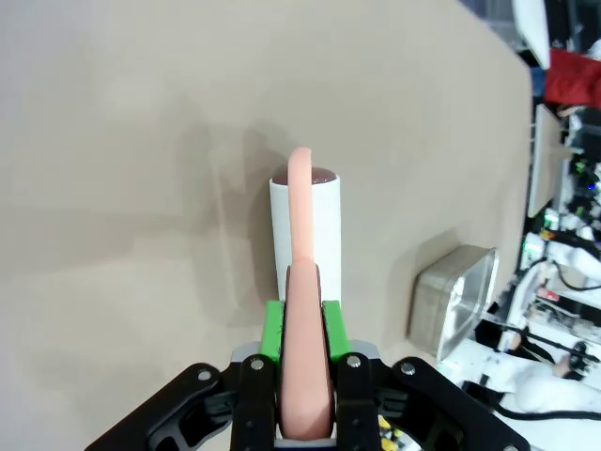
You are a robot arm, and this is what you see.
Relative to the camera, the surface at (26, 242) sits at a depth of 13.2 cm.
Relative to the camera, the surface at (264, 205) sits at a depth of 22.8 cm.
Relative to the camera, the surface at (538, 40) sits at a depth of 81.2 cm.
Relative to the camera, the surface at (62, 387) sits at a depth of 15.4 cm.
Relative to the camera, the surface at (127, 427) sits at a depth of 7.3 cm.
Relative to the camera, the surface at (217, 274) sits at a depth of 21.5 cm.
